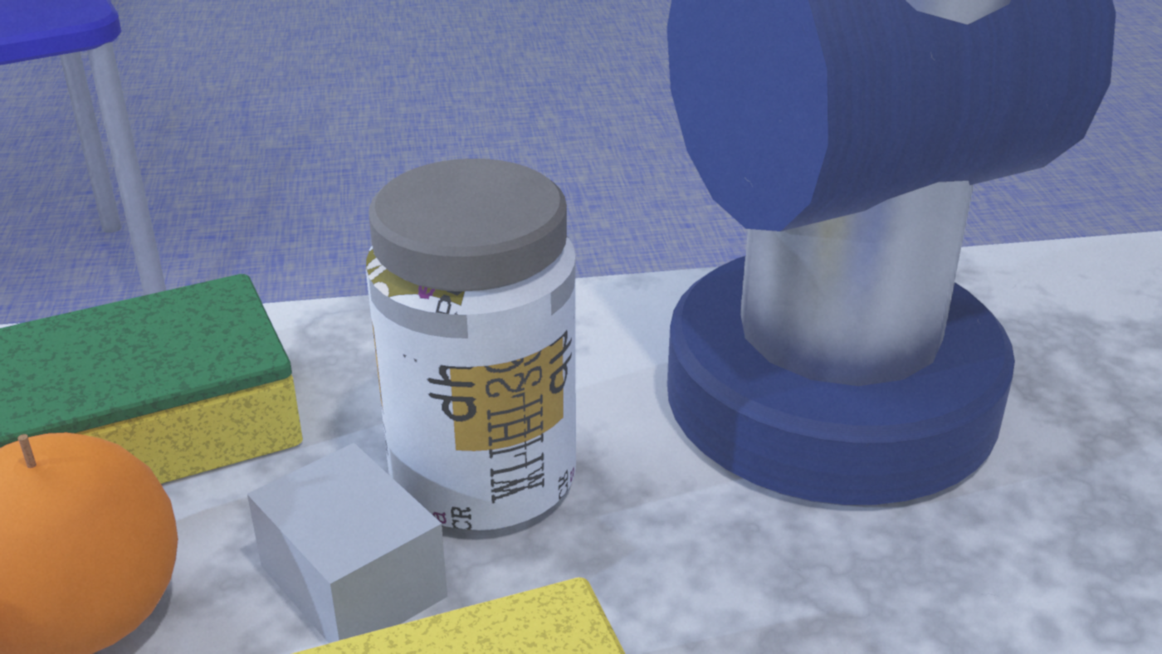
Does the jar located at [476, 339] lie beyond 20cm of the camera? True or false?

True

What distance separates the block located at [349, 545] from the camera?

36.9cm

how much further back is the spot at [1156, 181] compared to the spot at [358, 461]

166.0cm

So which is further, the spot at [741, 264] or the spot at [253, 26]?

The spot at [253, 26]

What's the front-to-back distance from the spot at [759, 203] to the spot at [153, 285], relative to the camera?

118.9cm

